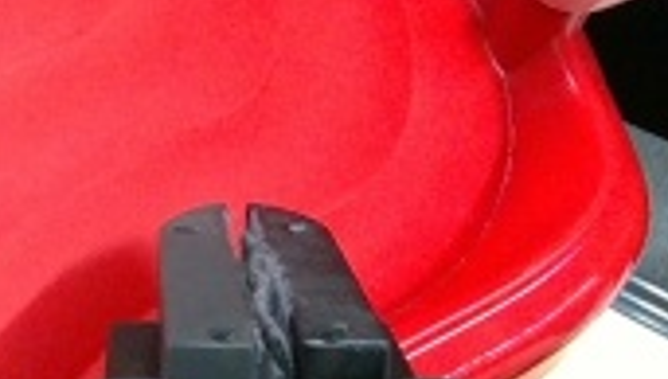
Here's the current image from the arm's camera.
how far away is the spot at 658,64 from the spot at 521,341
Give it in centimetres.
Answer: 112.8 cm
Looking at this photo, is the spot at 517,138 or the spot at 334,326 farther from where the picture was taken?
Answer: The spot at 517,138
From the camera's viewpoint, is the spot at 404,283 closer in than the spot at 521,115?
Answer: Yes
Report the point-to-point distance between the spot at 646,87 and the spot at 404,283. Give it in centimetres.
Answer: 115.3 cm
what's the real distance the spot at 334,326 to the spot at 517,138
Give it in centimetres.
Answer: 9.9 cm
From where the camera sits, does the spot at 521,341 lie nearer than the spot at 646,87?
Answer: Yes
is the camera less than 200 cm away from the spot at 658,64
Answer: Yes
